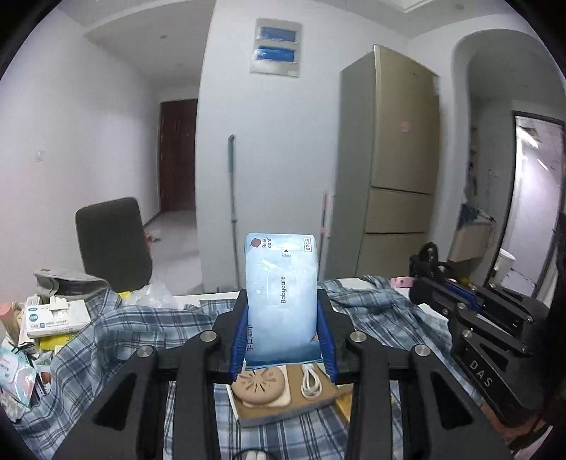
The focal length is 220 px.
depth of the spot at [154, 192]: 3.42 m
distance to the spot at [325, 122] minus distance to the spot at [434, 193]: 0.21 m
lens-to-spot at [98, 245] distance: 0.73 m
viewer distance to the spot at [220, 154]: 1.28 m
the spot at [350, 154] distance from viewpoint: 1.23 m
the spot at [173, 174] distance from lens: 3.56 m
